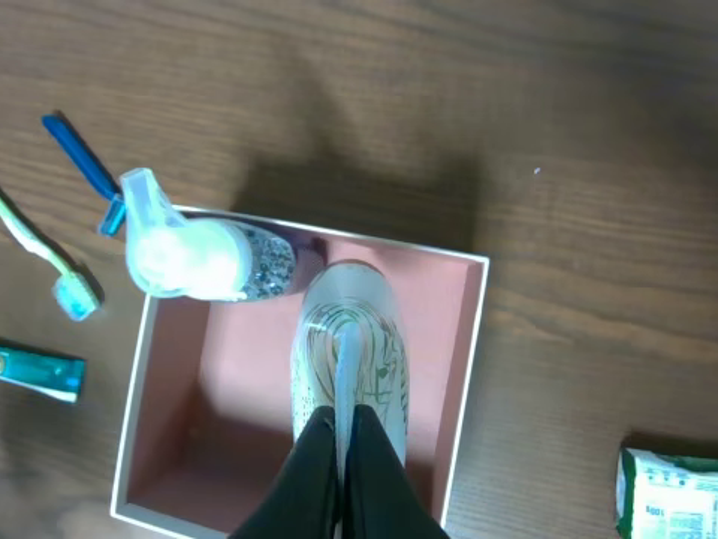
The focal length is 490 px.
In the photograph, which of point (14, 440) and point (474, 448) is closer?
point (474, 448)

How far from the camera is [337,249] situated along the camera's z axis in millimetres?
362

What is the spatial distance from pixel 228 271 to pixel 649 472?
0.936 ft

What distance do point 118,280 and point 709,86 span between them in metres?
0.46

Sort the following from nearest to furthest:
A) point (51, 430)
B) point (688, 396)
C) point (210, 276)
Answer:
point (210, 276) < point (688, 396) < point (51, 430)

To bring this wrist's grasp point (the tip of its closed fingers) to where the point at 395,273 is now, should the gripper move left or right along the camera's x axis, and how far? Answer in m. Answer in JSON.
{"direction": "right", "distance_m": 0.030}

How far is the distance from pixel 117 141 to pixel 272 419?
25.6cm

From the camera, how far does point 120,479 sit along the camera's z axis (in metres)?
0.28

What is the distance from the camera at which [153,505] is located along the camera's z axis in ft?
0.99

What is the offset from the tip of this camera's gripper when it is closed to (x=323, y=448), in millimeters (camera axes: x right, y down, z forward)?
(-2, -6, -17)

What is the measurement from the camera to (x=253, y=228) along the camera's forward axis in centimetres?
26.5

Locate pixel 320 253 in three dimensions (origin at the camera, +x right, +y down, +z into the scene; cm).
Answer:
(-2.9, -1.2, 36.4)

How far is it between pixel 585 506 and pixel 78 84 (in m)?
0.51

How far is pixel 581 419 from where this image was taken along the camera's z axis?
341 mm

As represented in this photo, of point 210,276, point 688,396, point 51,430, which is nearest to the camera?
point 210,276

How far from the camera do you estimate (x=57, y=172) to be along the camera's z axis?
1.289 feet

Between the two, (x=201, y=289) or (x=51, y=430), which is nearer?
(x=201, y=289)

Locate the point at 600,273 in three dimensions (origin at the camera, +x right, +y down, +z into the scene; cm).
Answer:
(16.7, 0.2, 34.1)

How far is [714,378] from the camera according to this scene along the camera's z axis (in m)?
0.33

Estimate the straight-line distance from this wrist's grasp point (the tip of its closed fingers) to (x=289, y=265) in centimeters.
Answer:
19.5

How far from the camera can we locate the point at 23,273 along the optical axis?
39.5cm

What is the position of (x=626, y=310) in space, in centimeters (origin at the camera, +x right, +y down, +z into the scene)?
(18.3, 2.8, 33.9)

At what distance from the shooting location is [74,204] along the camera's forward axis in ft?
1.28

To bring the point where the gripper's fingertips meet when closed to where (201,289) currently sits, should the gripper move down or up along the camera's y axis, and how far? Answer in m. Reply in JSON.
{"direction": "up", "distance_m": 0.025}

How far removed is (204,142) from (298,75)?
0.09 m

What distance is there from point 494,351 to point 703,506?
0.498 ft

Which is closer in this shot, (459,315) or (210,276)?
(210,276)
